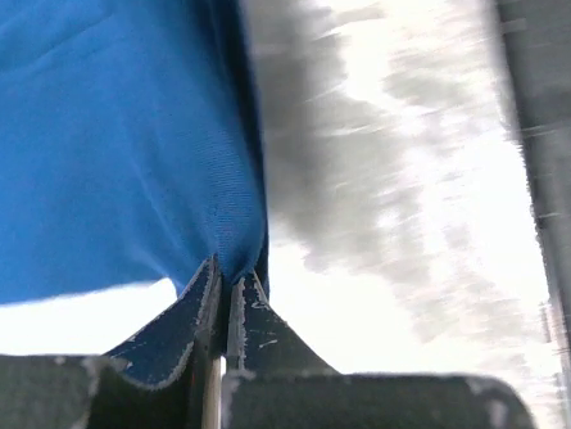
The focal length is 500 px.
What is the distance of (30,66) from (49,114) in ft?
0.08

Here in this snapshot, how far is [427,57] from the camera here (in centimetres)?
20.3

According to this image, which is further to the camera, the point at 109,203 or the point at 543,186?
the point at 109,203

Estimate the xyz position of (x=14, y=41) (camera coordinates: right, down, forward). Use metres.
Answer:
(-0.129, -0.083, 0.230)

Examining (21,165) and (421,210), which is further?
(21,165)

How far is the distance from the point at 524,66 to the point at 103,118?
17.7 cm

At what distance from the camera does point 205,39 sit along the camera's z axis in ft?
0.69

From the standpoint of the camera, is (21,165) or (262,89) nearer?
(262,89)

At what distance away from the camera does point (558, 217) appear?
0.658ft

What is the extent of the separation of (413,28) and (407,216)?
0.247ft

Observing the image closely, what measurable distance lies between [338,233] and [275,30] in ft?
0.30

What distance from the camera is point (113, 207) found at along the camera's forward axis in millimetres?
231

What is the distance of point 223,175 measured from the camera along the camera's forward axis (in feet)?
0.69

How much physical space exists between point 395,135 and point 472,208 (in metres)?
0.04

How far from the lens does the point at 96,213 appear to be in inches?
9.22

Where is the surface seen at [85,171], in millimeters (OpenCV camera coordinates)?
(-95, -20, 233)

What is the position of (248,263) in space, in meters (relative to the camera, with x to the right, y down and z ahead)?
(-0.012, 0.016, 0.160)

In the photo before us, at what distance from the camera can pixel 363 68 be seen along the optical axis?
0.21 meters

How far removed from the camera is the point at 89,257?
0.787 feet

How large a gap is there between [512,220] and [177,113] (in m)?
0.14

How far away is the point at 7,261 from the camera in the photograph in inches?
9.90
